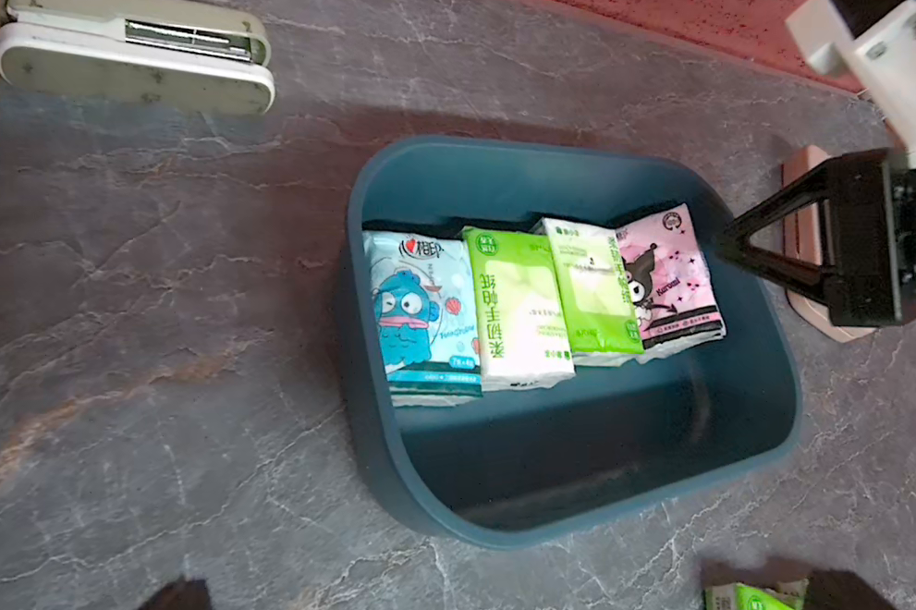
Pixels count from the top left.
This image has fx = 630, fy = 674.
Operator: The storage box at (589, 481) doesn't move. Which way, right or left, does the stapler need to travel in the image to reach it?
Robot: right
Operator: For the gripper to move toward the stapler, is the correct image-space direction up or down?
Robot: up
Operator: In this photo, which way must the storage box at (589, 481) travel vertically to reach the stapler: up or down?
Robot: up
